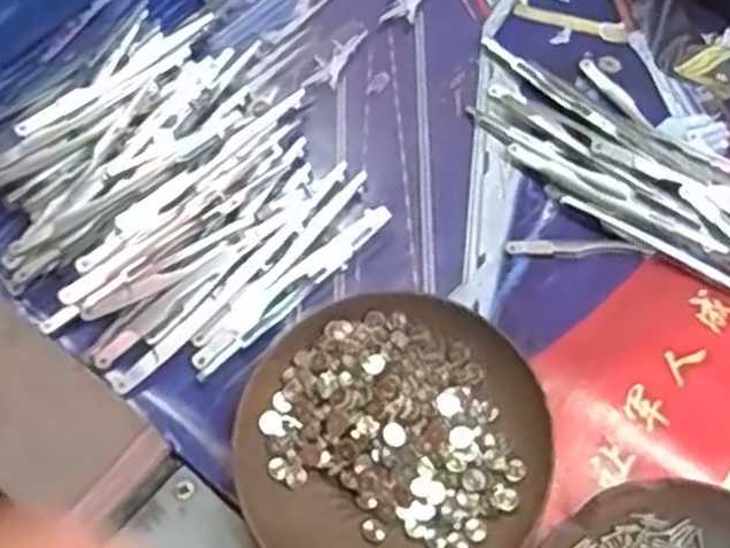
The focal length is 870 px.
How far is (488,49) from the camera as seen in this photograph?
1.393ft

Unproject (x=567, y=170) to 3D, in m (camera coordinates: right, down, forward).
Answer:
(0.091, -0.047, 0.387)

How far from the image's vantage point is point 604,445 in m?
0.339

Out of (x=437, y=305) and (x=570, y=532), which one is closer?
(x=570, y=532)

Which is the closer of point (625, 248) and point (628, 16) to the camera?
point (625, 248)

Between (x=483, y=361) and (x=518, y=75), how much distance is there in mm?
150

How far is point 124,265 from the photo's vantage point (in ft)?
1.170

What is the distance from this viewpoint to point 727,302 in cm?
36.7

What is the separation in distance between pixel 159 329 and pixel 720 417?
22.6cm

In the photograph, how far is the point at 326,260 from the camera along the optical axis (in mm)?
371

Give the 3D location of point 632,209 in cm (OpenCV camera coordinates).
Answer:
(11.7, -2.8, 37.6)

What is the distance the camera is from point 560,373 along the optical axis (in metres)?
0.351

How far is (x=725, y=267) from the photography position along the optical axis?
364mm

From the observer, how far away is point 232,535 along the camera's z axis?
12.66 inches

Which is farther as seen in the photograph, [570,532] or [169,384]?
[169,384]

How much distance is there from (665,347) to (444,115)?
0.147 metres

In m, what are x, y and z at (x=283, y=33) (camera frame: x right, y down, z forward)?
(-0.041, -0.120, 0.433)

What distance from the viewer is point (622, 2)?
439 millimetres

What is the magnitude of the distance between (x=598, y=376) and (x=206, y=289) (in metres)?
0.163

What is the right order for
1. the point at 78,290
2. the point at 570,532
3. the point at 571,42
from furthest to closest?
1. the point at 571,42
2. the point at 78,290
3. the point at 570,532

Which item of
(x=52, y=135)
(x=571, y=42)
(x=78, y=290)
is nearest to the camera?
(x=78, y=290)

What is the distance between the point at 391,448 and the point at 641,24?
0.255 meters

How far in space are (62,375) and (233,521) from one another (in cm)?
8.1
